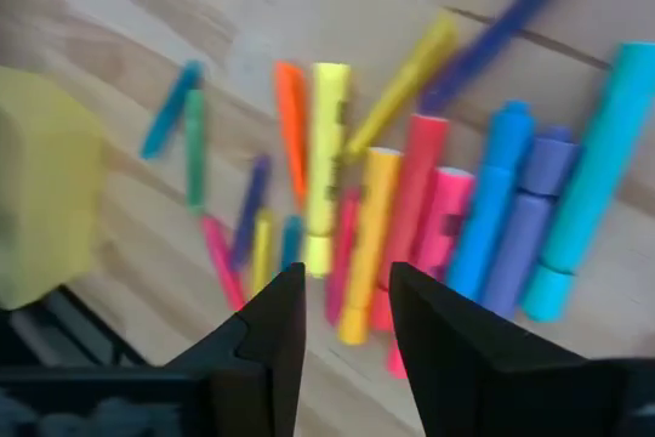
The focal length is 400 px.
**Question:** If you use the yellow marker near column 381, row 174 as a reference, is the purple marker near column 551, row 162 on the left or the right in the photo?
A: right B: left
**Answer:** A

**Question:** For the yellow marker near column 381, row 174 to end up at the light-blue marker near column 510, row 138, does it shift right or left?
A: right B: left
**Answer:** A

